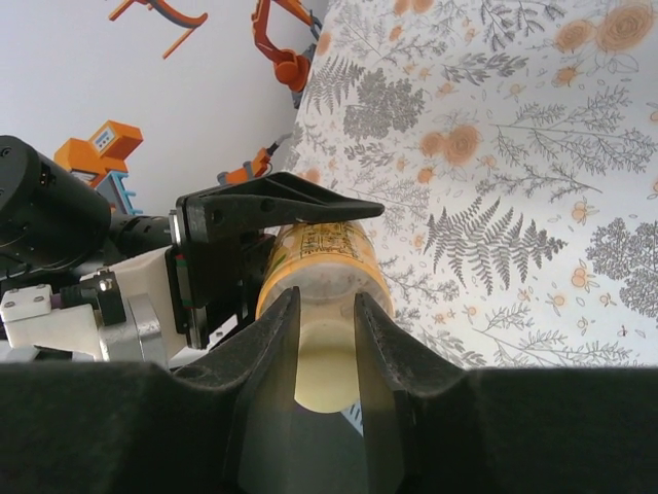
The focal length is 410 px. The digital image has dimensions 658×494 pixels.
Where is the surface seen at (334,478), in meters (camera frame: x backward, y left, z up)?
(-0.564, -0.005, -0.326)

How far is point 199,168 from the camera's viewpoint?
0.737 m

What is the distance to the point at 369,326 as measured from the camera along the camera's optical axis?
0.104m

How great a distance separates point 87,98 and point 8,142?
0.472 meters

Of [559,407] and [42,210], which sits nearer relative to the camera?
[559,407]

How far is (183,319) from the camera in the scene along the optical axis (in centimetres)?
22.0

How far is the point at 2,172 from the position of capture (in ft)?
0.655

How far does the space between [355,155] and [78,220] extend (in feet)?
1.414

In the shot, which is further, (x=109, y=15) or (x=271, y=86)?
(x=271, y=86)

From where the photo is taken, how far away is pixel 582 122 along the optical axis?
0.365m

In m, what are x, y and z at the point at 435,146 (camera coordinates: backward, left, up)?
(-0.490, -0.127, 0.120)

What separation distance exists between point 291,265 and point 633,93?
344mm

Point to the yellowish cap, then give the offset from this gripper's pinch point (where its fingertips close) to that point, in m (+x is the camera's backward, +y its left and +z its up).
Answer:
(327,373), offset (0.009, -0.001, -0.025)

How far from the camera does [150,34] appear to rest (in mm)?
618

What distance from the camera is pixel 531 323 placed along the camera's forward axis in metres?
0.382

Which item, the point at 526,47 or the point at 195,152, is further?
the point at 195,152

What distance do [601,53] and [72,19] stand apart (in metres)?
0.651

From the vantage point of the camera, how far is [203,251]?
218 millimetres
